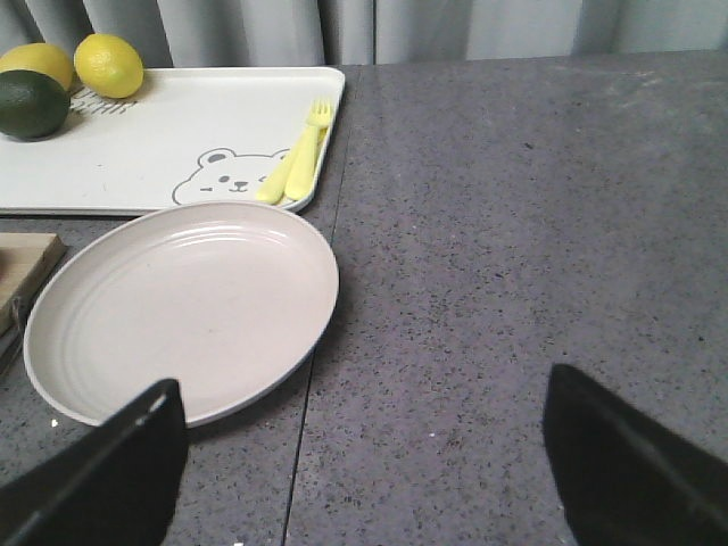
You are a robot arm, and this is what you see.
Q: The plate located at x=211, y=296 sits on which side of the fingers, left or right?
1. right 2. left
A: 2
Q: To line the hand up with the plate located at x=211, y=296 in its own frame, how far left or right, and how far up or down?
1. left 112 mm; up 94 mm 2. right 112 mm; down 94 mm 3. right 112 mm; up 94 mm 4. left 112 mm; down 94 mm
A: 4
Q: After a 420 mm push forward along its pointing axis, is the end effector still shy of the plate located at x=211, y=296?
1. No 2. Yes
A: 1
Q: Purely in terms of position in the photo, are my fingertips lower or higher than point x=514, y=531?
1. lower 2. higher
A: 2
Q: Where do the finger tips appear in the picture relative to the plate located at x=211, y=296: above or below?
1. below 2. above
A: 1
